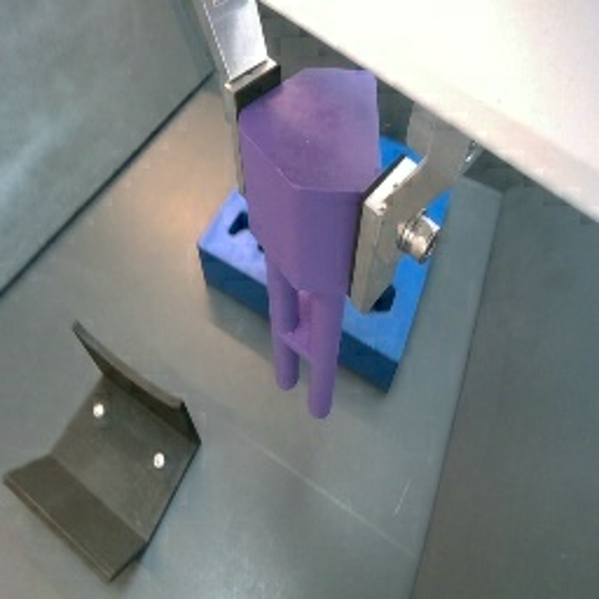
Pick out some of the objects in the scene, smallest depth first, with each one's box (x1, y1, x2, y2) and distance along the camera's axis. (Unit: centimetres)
1. black metal bracket: [5, 323, 201, 580], 32.4 cm
2. blue block: [199, 138, 449, 391], 33.9 cm

